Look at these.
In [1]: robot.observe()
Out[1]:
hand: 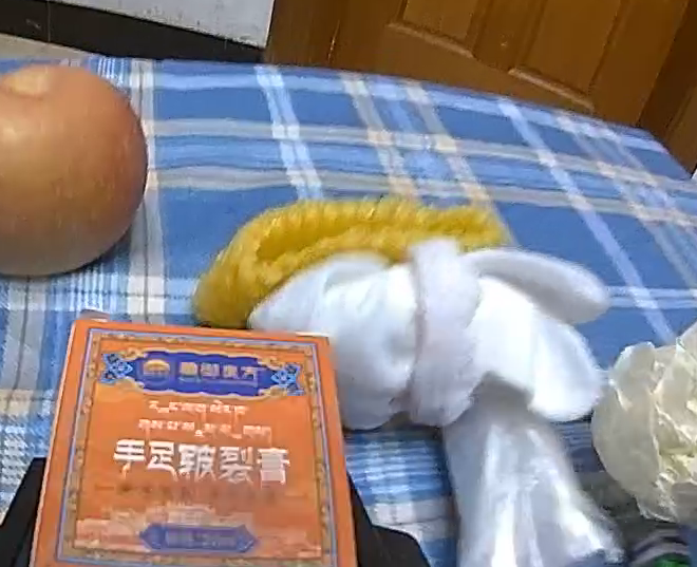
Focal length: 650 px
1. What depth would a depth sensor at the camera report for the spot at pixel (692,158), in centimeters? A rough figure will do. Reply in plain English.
Seen from the camera, the spot at pixel (692,158) lies at a depth of 125 cm.
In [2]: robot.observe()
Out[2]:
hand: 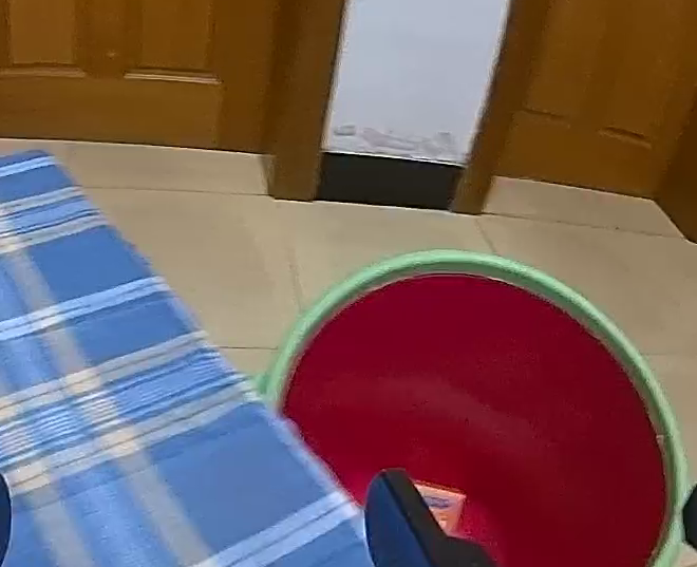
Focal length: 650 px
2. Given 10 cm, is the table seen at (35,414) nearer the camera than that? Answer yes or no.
No
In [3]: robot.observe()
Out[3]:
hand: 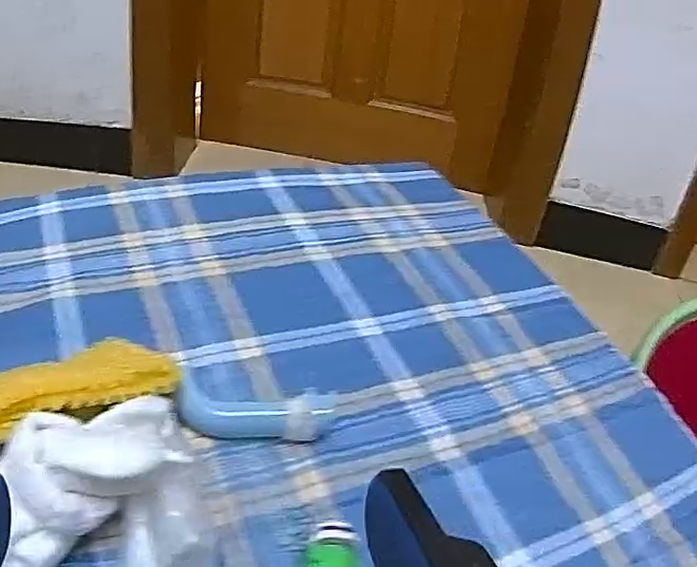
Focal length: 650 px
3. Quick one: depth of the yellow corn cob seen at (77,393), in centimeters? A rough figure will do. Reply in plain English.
From where the picture was taken, the yellow corn cob seen at (77,393) is about 22 cm away.
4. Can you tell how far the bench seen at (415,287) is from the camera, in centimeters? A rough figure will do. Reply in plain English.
Looking through the camera, the bench seen at (415,287) is about 38 cm away.
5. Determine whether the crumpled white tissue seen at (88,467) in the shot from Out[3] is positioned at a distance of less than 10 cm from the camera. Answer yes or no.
No
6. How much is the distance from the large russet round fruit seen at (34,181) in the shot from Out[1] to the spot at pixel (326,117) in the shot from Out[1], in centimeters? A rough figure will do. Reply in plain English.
Measured in 3D, the distance from the large russet round fruit seen at (34,181) in the shot from Out[1] to the spot at pixel (326,117) in the shot from Out[1] is 18 cm.
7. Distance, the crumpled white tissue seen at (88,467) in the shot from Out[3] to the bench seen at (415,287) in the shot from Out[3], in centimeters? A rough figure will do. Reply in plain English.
The crumpled white tissue seen at (88,467) in the shot from Out[3] and the bench seen at (415,287) in the shot from Out[3] are 23 cm apart.
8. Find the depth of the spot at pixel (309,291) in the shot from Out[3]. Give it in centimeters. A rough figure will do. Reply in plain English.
In camera coordinates, the spot at pixel (309,291) in the shot from Out[3] has a depth of 35 cm.
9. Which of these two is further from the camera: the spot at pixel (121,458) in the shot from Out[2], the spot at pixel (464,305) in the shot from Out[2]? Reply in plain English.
Of the spot at pixel (121,458) in the shot from Out[2] and the spot at pixel (464,305) in the shot from Out[2], the one farther from the camera is the spot at pixel (464,305) in the shot from Out[2].
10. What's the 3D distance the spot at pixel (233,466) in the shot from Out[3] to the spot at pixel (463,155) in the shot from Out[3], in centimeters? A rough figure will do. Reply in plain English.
The straight-line distance between the spot at pixel (233,466) in the shot from Out[3] and the spot at pixel (463,155) in the shot from Out[3] is 149 cm.
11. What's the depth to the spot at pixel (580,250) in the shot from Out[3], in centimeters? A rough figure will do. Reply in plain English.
The spot at pixel (580,250) in the shot from Out[3] lies at roughly 154 cm from the camera.
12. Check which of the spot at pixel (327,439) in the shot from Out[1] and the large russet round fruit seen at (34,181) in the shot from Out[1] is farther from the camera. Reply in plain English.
Comparing the large russet round fruit seen at (34,181) in the shot from Out[1] and the spot at pixel (327,439) in the shot from Out[1], the more distant object is the large russet round fruit seen at (34,181) in the shot from Out[1].
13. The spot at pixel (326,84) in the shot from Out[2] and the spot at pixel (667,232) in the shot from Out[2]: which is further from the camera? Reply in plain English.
Seen from the camera, of the spot at pixel (326,84) in the shot from Out[2] and the spot at pixel (667,232) in the shot from Out[2] the further one is the spot at pixel (667,232) in the shot from Out[2].
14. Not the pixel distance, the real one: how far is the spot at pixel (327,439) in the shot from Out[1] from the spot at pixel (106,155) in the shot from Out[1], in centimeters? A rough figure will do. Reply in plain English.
The straight-line distance between the spot at pixel (327,439) in the shot from Out[1] and the spot at pixel (106,155) in the shot from Out[1] is 12 cm.
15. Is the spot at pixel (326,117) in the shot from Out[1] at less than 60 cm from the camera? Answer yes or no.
Yes
